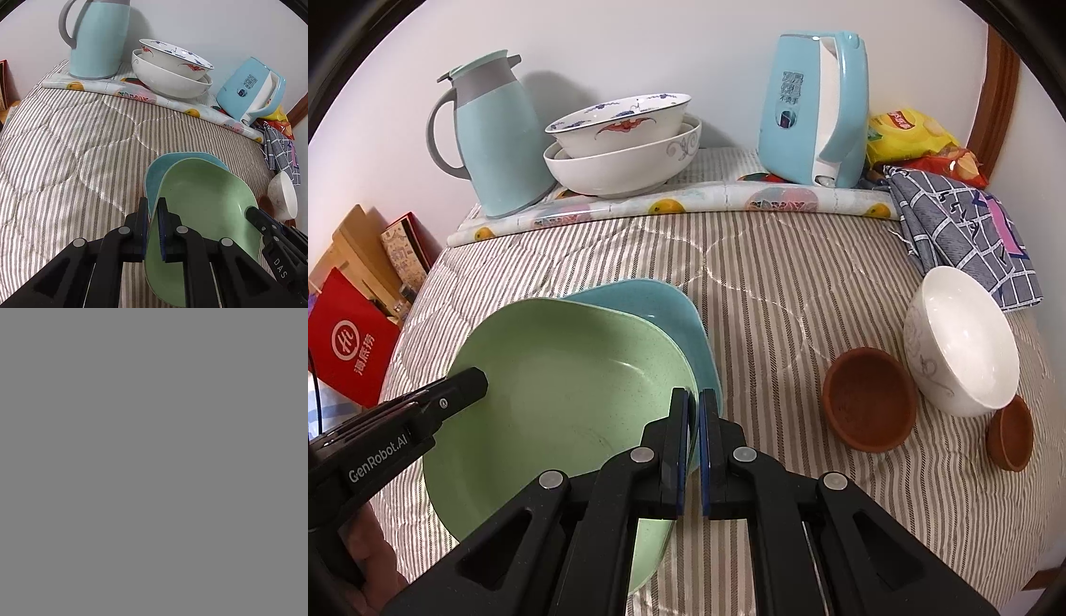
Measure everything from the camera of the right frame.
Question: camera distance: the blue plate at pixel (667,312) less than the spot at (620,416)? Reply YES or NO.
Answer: NO

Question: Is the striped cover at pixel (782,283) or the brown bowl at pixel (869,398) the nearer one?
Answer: the brown bowl

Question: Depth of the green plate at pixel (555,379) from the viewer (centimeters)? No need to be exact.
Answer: 15 cm

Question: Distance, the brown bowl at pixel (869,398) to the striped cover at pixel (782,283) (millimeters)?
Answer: 118 mm

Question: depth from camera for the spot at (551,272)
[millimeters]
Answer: 267 mm

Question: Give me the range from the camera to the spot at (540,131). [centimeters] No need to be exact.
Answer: 30 cm

